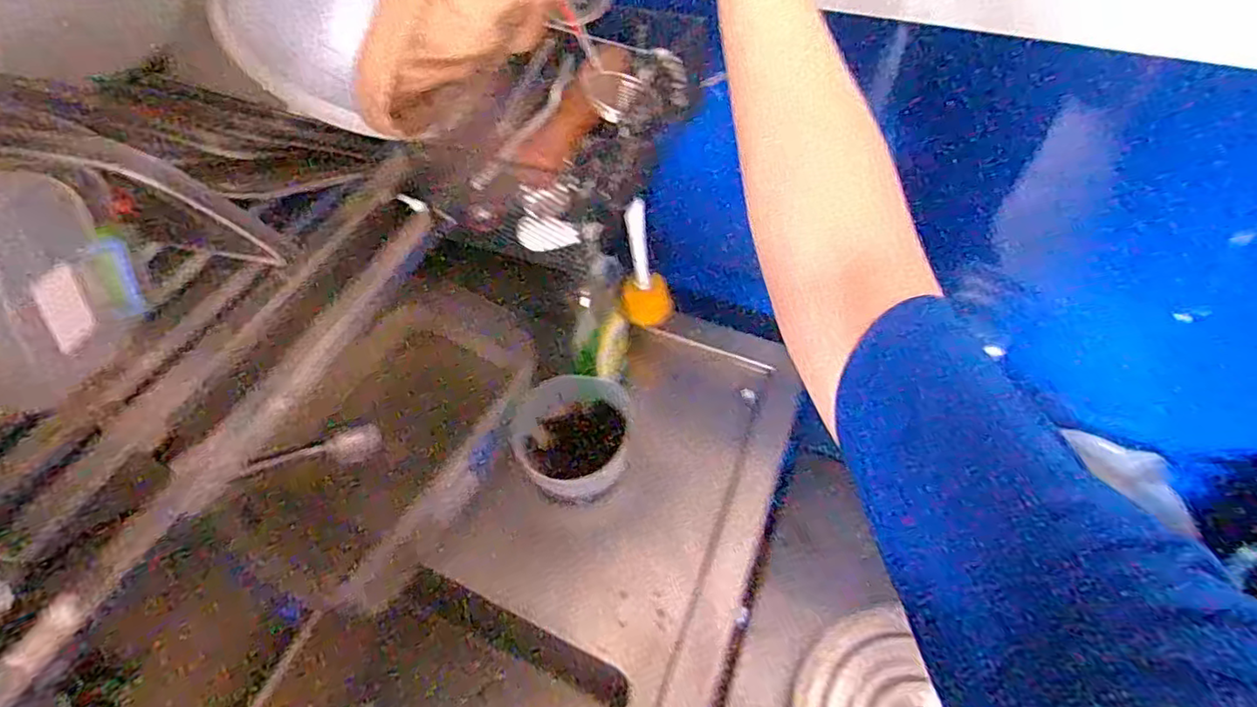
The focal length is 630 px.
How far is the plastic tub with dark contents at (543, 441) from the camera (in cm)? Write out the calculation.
Endpoints: (569, 374), (569, 502)
Physical span ≈ 16.3 cm
Span in pixels = 502 − 374 = 128 px
Depth = focal length × physical span ÷ span in pixels = 630 × 16.3 ÷ 128 = 80.2 cm
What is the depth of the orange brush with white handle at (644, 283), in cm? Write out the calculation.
Endpoints: (626, 208), (660, 326)
Physical span ≈ 16.5 cm
Span in pixels = √((660 − 626)² + (326 − 208)²) = 123 px
Depth = focal length × physical span ÷ span in pixels = 630 × 16.5 ÷ 123 = 84.5 cm
